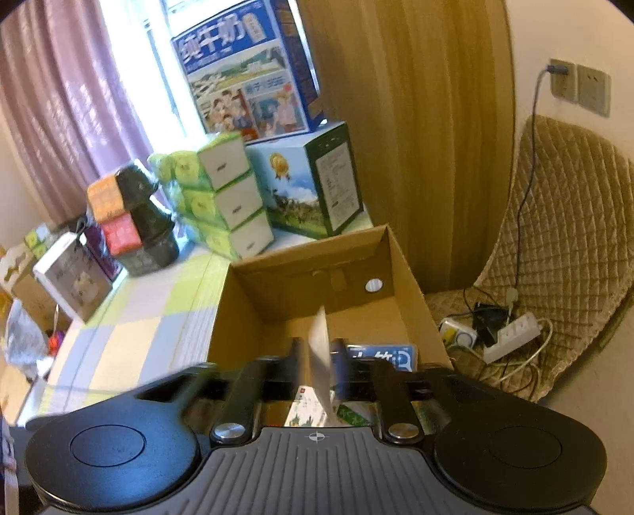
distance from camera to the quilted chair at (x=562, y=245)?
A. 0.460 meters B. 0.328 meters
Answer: A.
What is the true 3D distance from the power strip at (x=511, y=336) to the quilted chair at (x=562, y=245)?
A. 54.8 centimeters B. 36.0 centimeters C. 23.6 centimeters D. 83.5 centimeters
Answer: C.
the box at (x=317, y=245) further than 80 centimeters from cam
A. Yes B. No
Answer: B.
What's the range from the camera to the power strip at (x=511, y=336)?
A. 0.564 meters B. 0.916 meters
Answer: A.
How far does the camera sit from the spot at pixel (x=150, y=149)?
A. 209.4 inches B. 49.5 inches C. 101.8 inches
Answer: B.
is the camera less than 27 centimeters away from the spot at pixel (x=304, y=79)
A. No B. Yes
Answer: A.
